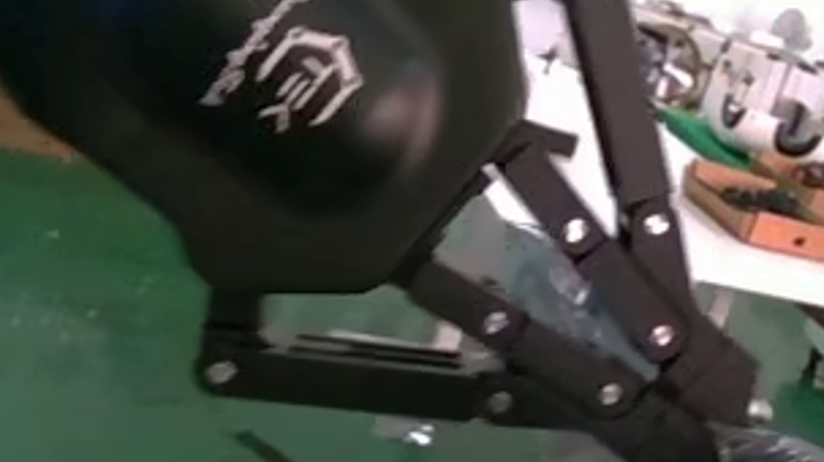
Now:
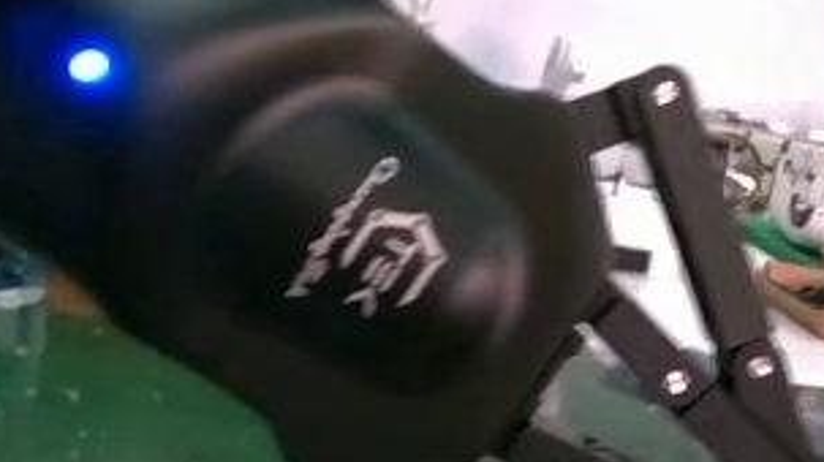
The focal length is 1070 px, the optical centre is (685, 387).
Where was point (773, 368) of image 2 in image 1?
[669, 226]
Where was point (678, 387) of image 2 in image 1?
[576, 235]
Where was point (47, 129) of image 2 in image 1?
out of view
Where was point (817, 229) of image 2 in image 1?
[747, 132]
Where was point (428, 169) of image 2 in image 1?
out of view
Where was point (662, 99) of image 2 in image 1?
out of view
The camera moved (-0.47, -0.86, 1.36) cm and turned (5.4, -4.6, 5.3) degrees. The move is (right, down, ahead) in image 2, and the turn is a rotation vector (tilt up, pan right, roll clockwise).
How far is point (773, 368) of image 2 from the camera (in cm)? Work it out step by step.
In image 1: (669, 226)
Lens distortion: small
With the camera's turn undone = (669, 226) rotated by (-5.4, 4.6, -5.3) degrees = (745, 326)
Parallax in y = 326 - 368 = -42 px
Pixels from centre = 326 - 387 = -61 px
Depth = (focal length · move down - pixels from centre · move ahead) / parallax = (1070 · (-0.86) - (-61) · 1.36) / (-42) = (-920.2 - (-82.96)) / (-42) = -837.24 / (-42) = 19.9 cm
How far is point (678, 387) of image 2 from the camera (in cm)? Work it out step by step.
In image 1: (576, 235)
Lens distortion: small
With the camera's turn undone = (576, 235) rotated by (-5.4, 4.6, -5.3) degrees = (654, 344)
Parallax in y = 344 - 387 = -43 px
Pixels from centre = 344 - 387 = -43 px
Depth = (focal length · move down - pixels from centre · move ahead) / parallax = (1070 · (-0.86) - (-43) · 1.36) / (-43) = (-920.2 - (-58.48)) / (-43) = -861.72 / (-43) = 20.0 cm
